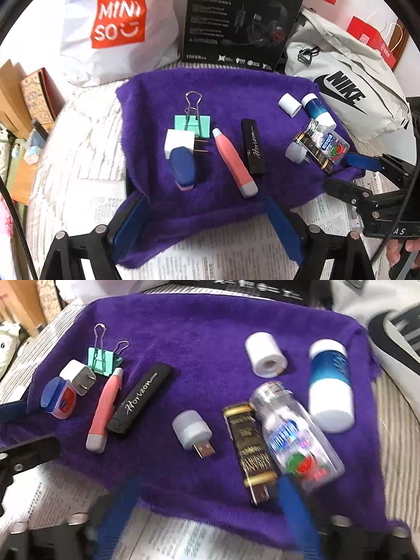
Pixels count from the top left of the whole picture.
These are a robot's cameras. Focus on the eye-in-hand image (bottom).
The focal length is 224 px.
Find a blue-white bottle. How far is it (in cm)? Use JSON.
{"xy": [330, 386], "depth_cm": 14.3}
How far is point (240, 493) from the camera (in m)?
0.146
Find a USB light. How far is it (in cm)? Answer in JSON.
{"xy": [191, 433], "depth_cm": 15.0}
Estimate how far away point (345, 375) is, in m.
0.149
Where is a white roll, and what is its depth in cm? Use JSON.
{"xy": [265, 355], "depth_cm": 17.3}
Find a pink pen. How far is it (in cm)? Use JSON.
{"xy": [105, 411], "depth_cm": 17.9}
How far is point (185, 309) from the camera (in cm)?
23.1
